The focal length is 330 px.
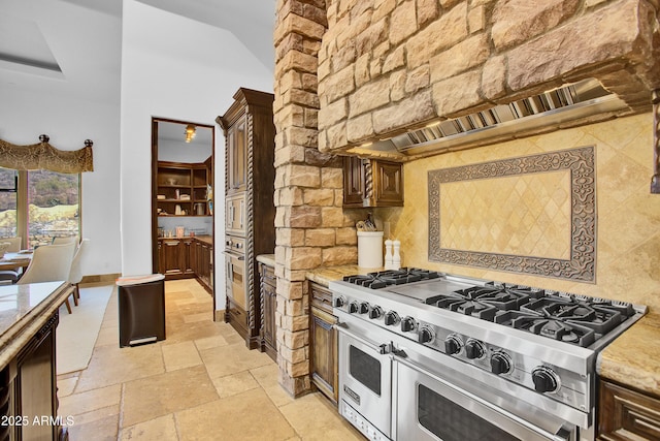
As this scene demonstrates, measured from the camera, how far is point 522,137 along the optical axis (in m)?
1.77

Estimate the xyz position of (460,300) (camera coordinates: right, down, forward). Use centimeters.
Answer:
(62, 38, 155)

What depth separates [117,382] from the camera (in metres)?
2.62

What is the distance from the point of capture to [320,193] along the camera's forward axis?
2486 mm

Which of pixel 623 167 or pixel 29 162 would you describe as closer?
pixel 623 167

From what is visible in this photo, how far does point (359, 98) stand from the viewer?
1.87 metres

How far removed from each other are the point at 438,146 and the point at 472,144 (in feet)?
0.71

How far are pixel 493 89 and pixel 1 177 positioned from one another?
26.2 feet

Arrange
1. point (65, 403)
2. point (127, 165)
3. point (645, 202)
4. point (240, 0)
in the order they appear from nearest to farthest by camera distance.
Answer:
point (645, 202), point (65, 403), point (240, 0), point (127, 165)

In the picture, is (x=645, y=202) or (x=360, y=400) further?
(x=360, y=400)

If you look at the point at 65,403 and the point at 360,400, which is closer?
the point at 360,400

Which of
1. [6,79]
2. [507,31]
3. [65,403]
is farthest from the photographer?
[6,79]

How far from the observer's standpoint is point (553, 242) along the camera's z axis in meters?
1.65

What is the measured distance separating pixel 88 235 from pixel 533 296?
7552mm

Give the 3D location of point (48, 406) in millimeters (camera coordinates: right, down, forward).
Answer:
(-1375, 908, 1602)

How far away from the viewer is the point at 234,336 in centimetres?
362

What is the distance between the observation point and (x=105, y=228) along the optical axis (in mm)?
6598

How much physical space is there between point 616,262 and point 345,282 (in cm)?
132

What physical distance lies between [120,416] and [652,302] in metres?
3.01

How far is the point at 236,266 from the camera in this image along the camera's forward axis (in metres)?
3.62

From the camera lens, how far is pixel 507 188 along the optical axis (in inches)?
72.6

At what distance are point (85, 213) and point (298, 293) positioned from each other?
613 cm

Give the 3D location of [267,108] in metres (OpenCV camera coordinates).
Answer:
(-0.63, -1.13, 3.32)
